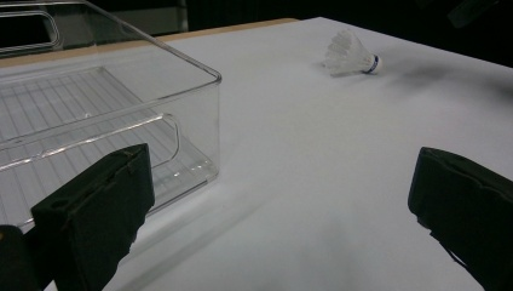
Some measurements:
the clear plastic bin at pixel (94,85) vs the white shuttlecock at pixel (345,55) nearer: the clear plastic bin
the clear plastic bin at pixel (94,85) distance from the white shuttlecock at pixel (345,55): 32.1 cm
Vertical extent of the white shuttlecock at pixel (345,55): 5.0 cm
